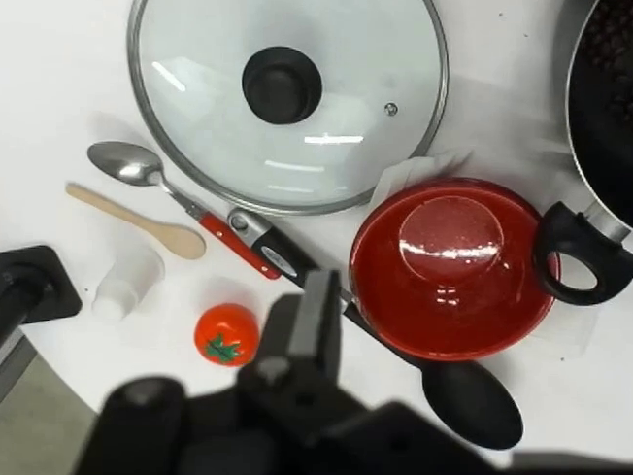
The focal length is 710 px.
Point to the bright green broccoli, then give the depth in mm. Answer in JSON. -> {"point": null, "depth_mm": null}
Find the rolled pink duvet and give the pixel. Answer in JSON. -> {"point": null}
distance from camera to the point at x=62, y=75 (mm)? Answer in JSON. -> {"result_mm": 598}
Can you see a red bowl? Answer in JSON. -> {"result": true}
